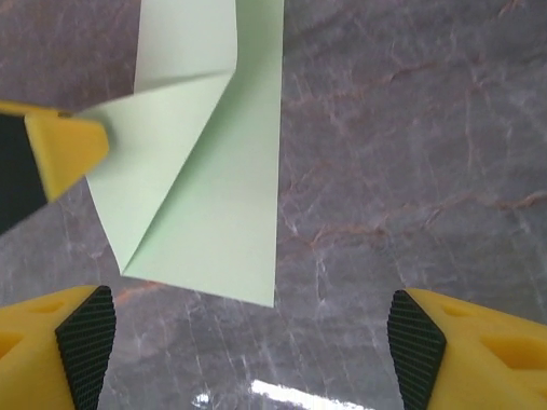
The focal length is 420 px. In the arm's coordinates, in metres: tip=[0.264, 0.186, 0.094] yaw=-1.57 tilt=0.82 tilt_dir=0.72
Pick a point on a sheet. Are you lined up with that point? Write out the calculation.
Sheet: pixel (215, 185)
Going straight down, the gripper lands at: (375, 263)
Offset right in the image: about -0.076 m
Offset up in the image: about 0.032 m
Image right, in the arm's axes = (cos(yaw), sin(yaw)) = (cos(-1.57), sin(-1.57)) = (0.001, -1.000)
Image up, in the arm's axes = (-sin(yaw), cos(yaw)) = (1.000, 0.001)
Move = offset right * image right + offset up * image up = -0.076 * (0.001, -1.000) + 0.032 * (1.000, 0.001) = (0.032, 0.076) m
Target = tip + move = (0.264, 0.186) + (0.032, 0.076) = (0.296, 0.262) m
Distance to move = sqrt(0.032^2 + 0.076^2) = 0.082 m
Lined up (within 0.02 m)? 0.082 >= 0.02, so no
